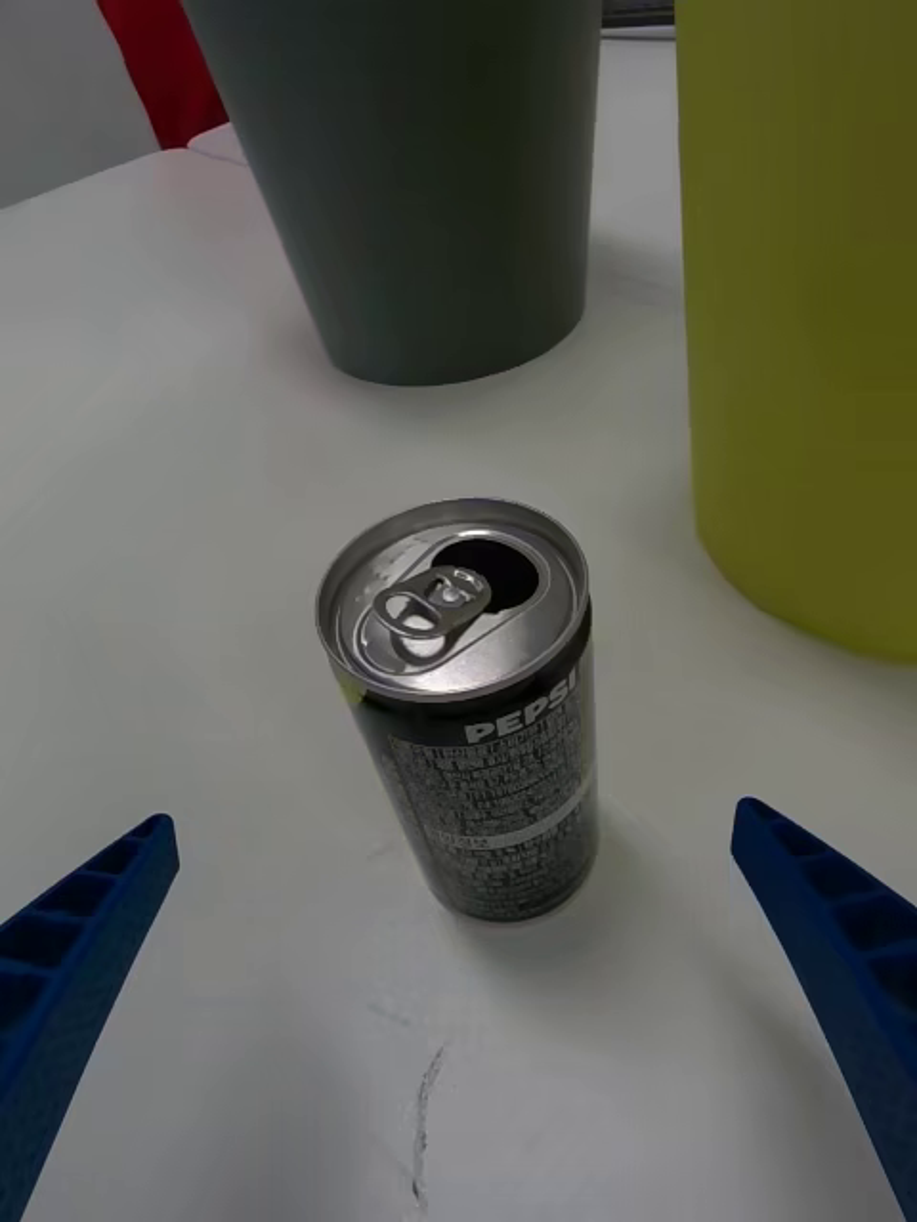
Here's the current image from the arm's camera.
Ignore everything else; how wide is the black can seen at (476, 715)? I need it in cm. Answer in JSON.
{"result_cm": 4.8}
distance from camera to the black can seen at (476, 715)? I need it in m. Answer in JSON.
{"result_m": 0.128}
